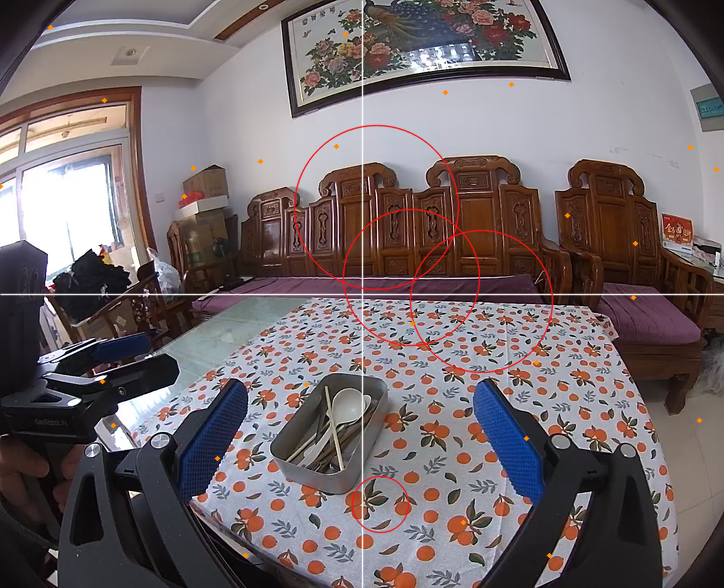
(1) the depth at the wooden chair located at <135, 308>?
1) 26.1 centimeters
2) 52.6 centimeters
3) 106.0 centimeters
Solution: 3
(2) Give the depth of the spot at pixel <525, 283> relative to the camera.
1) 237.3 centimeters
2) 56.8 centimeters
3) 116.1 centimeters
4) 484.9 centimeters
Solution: 3
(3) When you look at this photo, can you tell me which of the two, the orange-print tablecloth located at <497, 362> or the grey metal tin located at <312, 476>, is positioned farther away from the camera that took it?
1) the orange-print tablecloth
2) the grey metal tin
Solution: 1
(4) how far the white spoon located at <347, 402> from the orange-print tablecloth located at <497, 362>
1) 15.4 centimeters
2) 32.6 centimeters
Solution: 2
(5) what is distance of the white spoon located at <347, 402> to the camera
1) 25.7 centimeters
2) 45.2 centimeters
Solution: 2
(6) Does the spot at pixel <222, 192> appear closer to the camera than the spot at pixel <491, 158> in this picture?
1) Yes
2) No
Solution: 2
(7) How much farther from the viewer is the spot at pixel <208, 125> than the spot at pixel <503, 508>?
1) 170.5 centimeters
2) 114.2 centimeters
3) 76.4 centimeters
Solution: 1
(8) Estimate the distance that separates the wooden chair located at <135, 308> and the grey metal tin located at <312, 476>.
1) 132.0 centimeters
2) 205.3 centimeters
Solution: 1
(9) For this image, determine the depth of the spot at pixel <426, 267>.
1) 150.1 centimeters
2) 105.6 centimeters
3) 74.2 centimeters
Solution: 1
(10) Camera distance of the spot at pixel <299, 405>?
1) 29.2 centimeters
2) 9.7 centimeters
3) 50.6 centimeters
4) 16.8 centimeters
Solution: 3
